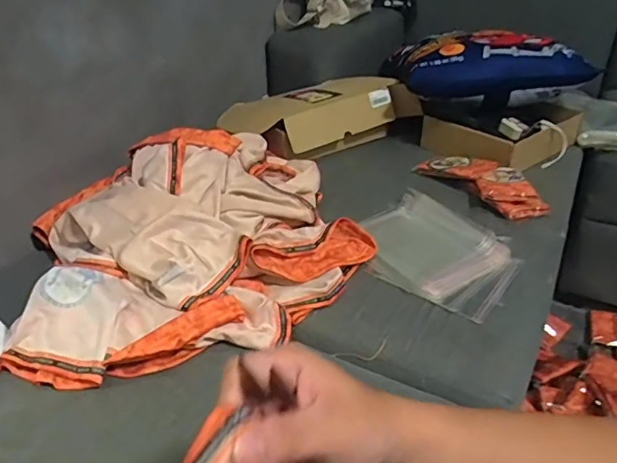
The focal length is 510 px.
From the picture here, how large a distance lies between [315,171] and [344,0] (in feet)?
2.124

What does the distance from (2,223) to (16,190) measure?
5.8 cm

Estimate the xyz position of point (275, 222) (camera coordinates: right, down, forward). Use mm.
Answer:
(-49, -13, 743)

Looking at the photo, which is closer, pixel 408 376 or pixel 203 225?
pixel 408 376

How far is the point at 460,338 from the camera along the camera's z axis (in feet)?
1.919

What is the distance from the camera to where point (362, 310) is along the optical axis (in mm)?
652

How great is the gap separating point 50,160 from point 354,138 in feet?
1.856

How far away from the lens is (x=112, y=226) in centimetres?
70.1

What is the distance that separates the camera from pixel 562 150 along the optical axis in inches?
39.96

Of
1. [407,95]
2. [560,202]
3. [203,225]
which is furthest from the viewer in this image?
[407,95]

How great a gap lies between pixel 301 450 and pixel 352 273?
453mm

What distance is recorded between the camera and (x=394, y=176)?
100.6 cm

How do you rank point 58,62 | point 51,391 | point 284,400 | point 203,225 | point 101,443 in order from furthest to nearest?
point 58,62, point 203,225, point 51,391, point 101,443, point 284,400

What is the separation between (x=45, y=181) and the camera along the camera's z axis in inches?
34.24

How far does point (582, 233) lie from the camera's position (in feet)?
3.595

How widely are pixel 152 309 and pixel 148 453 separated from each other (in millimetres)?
183

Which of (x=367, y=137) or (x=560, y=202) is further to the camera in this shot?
(x=367, y=137)

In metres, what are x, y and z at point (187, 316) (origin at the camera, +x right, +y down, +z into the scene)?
(-0.139, 0.097, 0.586)

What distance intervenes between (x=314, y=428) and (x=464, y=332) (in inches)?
15.00

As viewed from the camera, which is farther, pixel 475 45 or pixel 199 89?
pixel 199 89

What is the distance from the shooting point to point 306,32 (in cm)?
124.6

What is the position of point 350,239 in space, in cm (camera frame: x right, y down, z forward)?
(6.3, 1.1, 75.6)

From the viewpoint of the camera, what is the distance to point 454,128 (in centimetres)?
98.2
